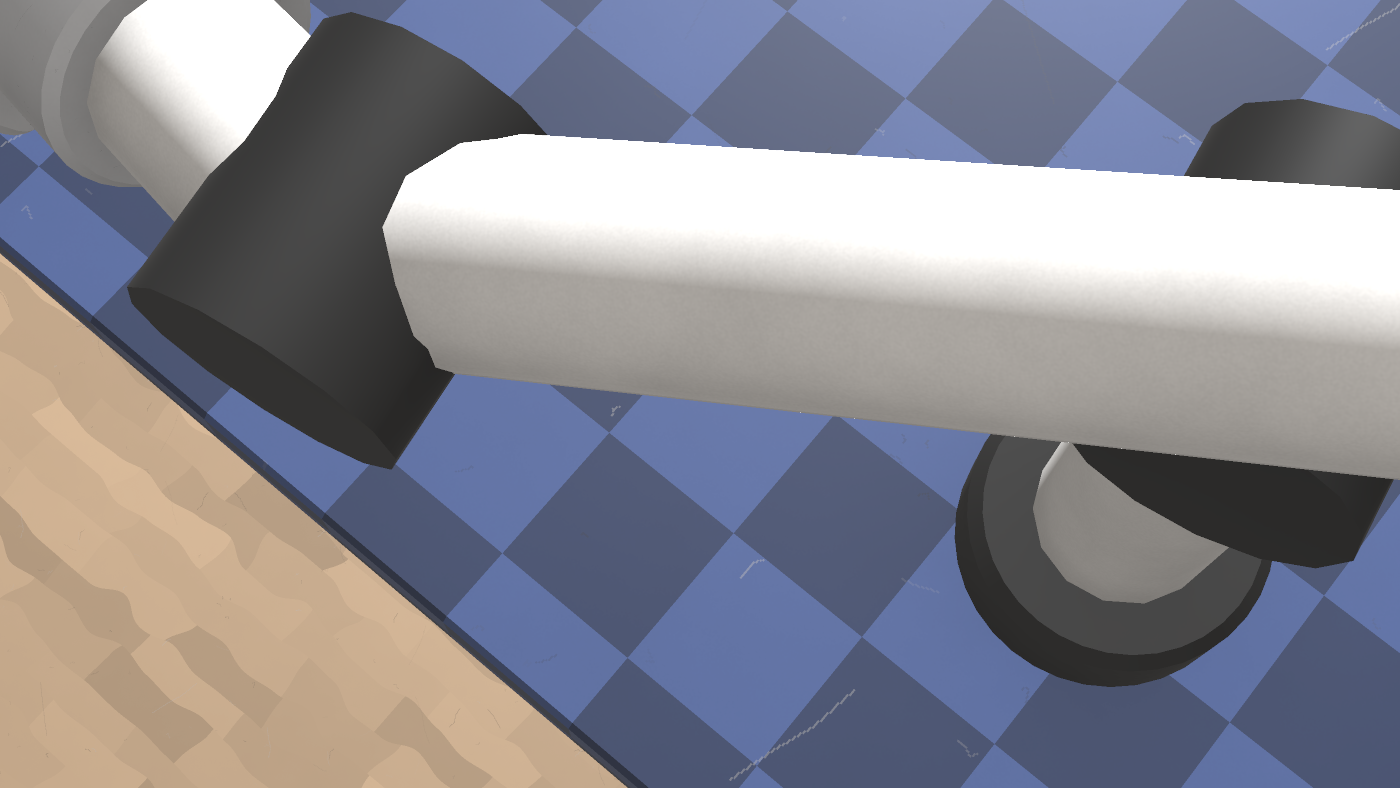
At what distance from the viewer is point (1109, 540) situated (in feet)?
1.69

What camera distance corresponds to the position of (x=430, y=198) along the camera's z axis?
0.40 meters

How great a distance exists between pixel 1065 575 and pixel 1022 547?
1.5 centimetres

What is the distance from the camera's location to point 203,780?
4.652 ft

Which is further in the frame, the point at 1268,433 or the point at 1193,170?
the point at 1193,170

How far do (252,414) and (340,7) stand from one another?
0.478ft

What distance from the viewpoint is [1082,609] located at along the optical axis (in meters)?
0.56

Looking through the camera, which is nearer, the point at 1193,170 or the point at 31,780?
the point at 1193,170

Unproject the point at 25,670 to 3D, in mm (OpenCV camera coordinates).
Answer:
(-498, 204, 1441)

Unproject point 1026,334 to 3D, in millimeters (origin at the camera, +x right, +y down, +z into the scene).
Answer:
(60, -11, 360)

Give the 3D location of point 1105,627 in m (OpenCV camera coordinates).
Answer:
(0.117, 0.067, 0.562)

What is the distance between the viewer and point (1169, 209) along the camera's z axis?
35.9 centimetres

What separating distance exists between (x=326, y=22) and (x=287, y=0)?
46 mm

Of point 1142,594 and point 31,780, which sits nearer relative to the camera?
point 1142,594

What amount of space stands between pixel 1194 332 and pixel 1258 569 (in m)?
0.24

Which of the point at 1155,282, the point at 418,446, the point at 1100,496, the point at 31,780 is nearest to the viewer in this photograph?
the point at 1155,282

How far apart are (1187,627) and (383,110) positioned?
286 mm

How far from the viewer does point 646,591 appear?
1.965ft

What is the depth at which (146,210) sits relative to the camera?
636 mm

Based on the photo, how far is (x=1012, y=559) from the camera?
0.57 meters

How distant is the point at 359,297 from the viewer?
40.2 centimetres

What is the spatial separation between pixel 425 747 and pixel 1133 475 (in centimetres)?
106.4

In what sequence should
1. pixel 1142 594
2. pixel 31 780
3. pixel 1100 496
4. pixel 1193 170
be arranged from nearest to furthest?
pixel 1193 170 < pixel 1100 496 < pixel 1142 594 < pixel 31 780
